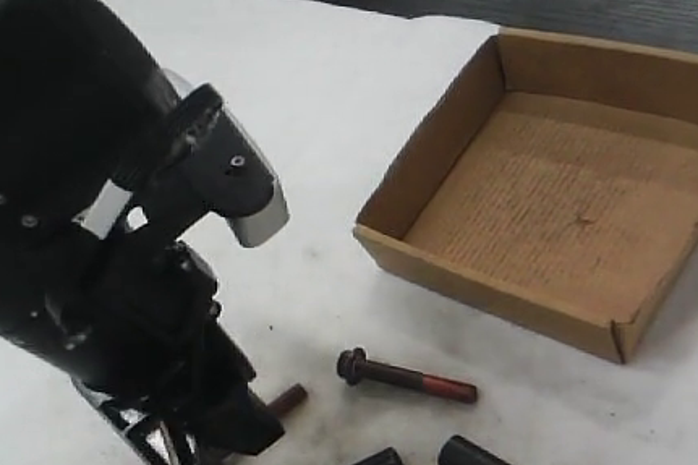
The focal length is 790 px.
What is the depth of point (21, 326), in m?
0.281
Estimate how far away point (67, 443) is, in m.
0.475
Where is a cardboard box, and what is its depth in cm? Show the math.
Position in the image: (488, 279)
Opposite edges: (481, 309), (638, 48)
Apparent size = sqrt((638 - 481)^2 + (309 - 48)^2) = 305 px
Actual size: about 15.7 cm
Distance = focal length * actual size / apparent size = 790 * 15.7 / 305 = 40.7 cm
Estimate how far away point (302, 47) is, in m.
0.583
